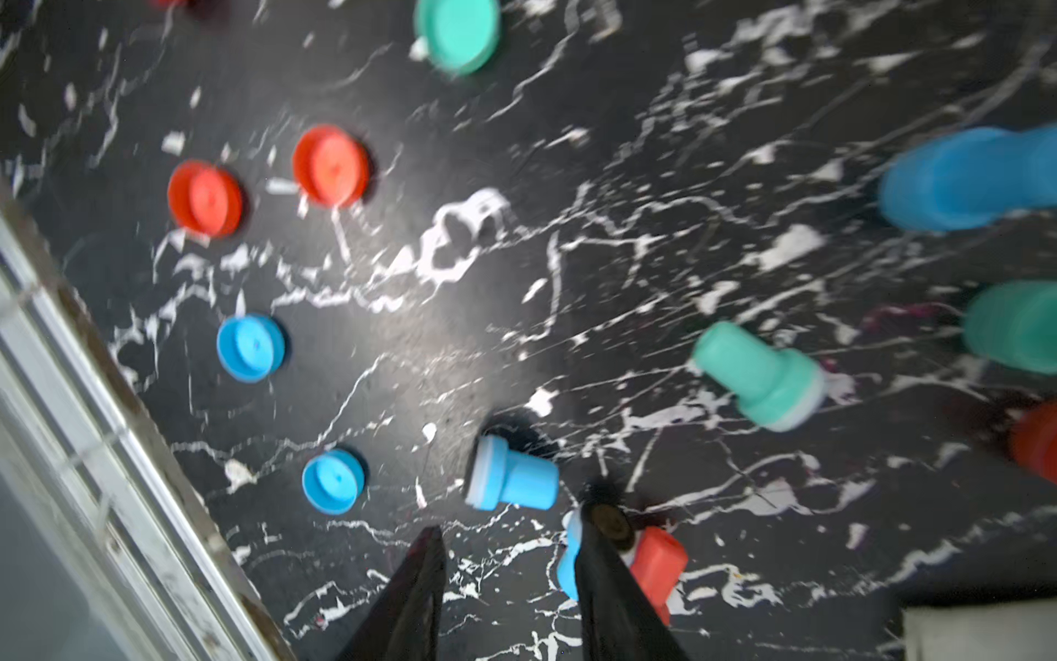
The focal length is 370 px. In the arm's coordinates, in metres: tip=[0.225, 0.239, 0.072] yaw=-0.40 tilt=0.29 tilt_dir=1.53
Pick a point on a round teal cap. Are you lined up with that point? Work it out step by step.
Round teal cap: pixel (457, 26)
Spot straight below the gripper: (531, 433)
Gap right in the image ~ -0.027 m
Gap up in the image ~ 0.141 m
Image right, in the arm's axes = (cos(yaw), sin(yaw)) = (cos(-0.40), sin(-0.40)) = (0.921, -0.389)
Image up, in the arm's axes = (-sin(yaw), cos(yaw)) = (0.389, 0.921)
Move = gap right * image right + gap up * image up = -0.027 * (0.921, -0.389) + 0.141 * (0.389, 0.921) = (0.030, 0.140) m
Target = tip + move = (0.225, 0.239) + (0.030, 0.140) = (0.255, 0.379) m
Length of the move = sqrt(0.030**2 + 0.140**2) = 0.143 m
Lined up (within 0.02 m)? 0.143 >= 0.02, so no
